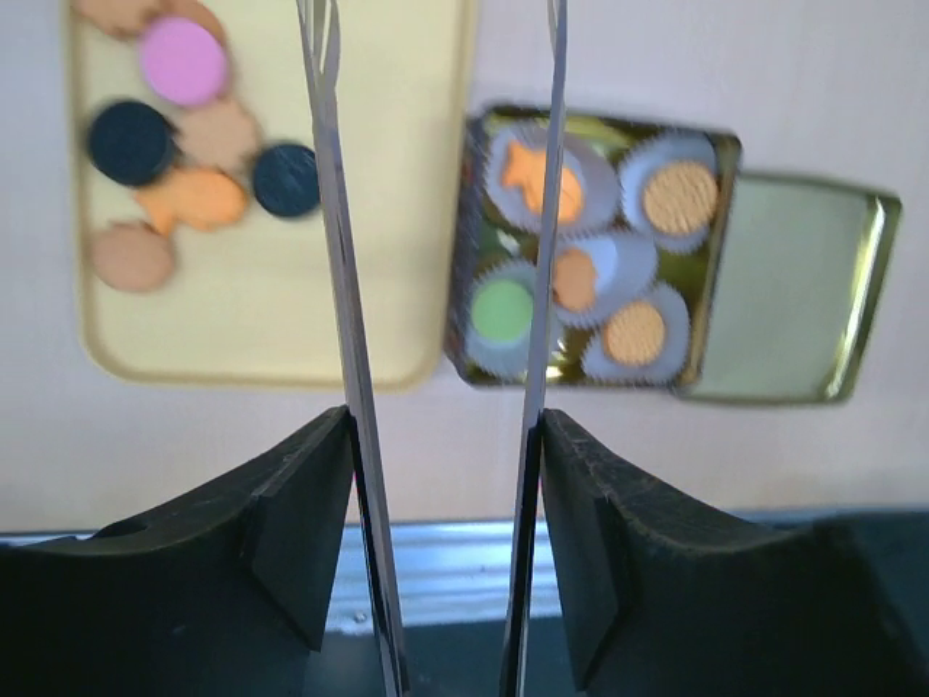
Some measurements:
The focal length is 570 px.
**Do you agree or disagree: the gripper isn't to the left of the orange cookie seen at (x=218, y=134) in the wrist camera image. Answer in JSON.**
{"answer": "agree"}

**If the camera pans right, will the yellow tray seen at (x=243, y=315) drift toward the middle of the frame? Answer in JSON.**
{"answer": "no"}

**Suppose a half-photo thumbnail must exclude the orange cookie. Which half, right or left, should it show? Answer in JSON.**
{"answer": "right"}

